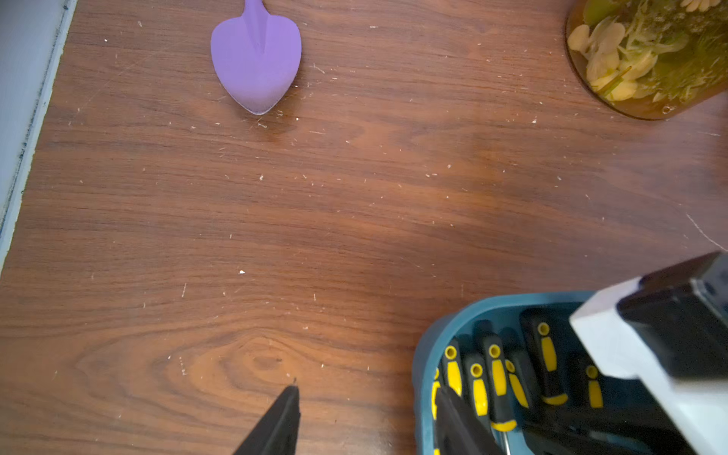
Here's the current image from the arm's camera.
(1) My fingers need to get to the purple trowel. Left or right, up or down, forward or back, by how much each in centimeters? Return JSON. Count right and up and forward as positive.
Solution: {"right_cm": -9.1, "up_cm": 13.6, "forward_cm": 20.4}
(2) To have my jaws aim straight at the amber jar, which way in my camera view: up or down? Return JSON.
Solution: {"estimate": "up"}
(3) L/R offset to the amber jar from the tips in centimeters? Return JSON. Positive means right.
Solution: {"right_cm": 22.2}
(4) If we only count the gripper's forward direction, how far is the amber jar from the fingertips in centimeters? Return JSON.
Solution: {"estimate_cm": 18.2}
